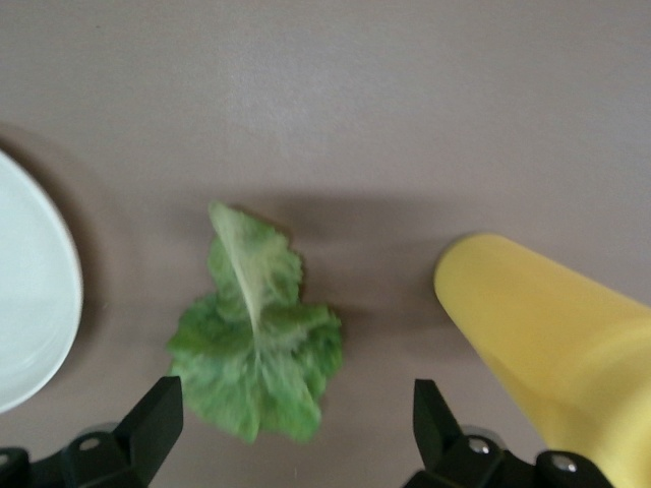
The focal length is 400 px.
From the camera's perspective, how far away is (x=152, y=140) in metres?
0.244

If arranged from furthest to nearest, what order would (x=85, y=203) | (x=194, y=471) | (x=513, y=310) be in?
1. (x=194, y=471)
2. (x=85, y=203)
3. (x=513, y=310)

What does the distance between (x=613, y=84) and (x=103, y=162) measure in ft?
1.057

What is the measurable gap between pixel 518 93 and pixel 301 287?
0.607 feet

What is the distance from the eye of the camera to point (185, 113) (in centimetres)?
24.1

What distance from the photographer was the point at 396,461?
0.995 feet

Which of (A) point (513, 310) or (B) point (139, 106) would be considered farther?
(B) point (139, 106)

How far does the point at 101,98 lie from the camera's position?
238 mm

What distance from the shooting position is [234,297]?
0.256m

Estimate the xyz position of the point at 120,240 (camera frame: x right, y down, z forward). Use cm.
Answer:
(-13.7, -0.3, 25.8)

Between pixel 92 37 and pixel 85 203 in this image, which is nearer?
pixel 92 37

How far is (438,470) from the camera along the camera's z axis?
93mm

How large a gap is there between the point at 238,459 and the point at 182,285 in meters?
0.145

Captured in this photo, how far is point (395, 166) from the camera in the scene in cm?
25.0

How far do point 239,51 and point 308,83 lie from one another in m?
0.045

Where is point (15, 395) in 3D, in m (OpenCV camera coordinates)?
(-0.208, 0.100, 0.260)

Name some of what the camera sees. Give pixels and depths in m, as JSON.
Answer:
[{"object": "cream plate", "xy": [32, 285], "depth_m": 0.258}, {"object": "yellow cylinder", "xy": [549, 336], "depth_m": 0.144}, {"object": "ruffled green lettuce leaf", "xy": [259, 346], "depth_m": 0.258}]

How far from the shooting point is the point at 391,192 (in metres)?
0.254
